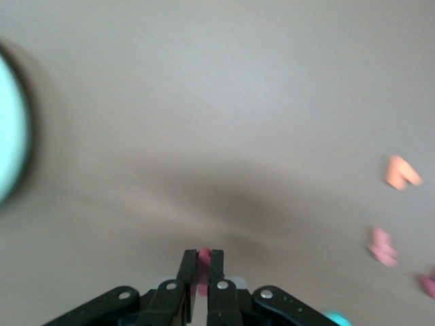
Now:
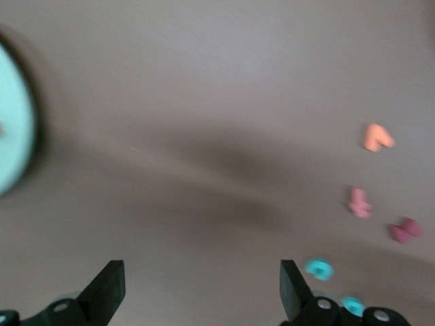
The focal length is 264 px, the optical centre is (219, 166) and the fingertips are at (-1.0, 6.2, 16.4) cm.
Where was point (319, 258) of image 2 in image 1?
[335, 310]
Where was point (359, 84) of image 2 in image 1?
[379, 113]
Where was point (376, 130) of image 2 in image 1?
[399, 165]
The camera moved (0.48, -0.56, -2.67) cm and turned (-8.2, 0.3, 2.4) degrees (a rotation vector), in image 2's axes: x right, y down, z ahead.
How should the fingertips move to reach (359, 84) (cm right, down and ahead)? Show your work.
In image 1: (379, 113)
Lens distortion: small
With the camera's turn undone = (379, 113) rotated by (8.2, -0.3, -2.4) degrees = (381, 65)
Shift in x = 381 − 359 = 22 px
Pixels from centre = 381 − 219 = 162 px
Depth = (focal length × move right − pixels from centre × move ahead) / shift = (264 × 0.48 − 162 × (-2.67)) / 22 = (126.72 − (-432.54)) / 22 = 559.26 / 22 = 25.4 cm
Right of the camera = (x − centre x) × depth / focal length = (359 − 219) × 25.4 / 264 = 13.5 cm
Down from the camera = (y − centre y) × depth / focal length = (84 − 166) × 25.4 / 264 = -7.9 cm
From the fingertips = (right, down, depth) − fingertips = (13.5, -7.9, 25.4) − (-1.0, 6.2, 16.4) = (14.5, -14.1, 9.0) cm
Between the fingers? no
